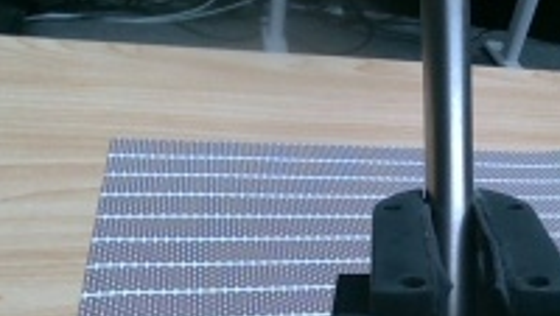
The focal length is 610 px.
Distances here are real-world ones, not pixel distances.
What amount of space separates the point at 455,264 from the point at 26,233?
0.575ft

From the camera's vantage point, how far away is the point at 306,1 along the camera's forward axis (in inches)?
78.82

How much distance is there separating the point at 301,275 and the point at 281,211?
3.5 centimetres

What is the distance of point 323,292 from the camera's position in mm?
212

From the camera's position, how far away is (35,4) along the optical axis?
1.73 metres

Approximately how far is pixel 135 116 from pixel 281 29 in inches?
56.99

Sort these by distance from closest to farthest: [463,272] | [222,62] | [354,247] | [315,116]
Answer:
[463,272], [354,247], [315,116], [222,62]

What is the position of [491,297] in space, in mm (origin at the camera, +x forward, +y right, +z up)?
(80, 29, -20)

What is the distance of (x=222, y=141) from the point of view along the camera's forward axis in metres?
0.28

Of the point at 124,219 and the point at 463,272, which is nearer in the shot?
the point at 463,272

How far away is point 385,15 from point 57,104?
72.69 inches

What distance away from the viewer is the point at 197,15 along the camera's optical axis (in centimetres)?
185.1

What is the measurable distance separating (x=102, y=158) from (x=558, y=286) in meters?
0.22

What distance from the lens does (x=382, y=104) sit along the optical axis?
32.2cm

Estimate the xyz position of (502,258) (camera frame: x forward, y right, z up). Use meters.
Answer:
(0.080, 0.031, -0.014)

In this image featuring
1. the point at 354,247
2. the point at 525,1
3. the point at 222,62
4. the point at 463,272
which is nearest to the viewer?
the point at 463,272

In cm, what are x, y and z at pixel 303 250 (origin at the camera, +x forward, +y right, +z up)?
(22.8, 0.9, -3.5)

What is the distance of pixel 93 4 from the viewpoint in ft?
5.99

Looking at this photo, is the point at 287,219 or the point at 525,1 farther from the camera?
the point at 525,1

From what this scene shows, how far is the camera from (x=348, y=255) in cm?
22.8

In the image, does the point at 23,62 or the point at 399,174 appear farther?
the point at 23,62

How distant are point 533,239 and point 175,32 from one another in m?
1.73

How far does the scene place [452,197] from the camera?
3.70 inches
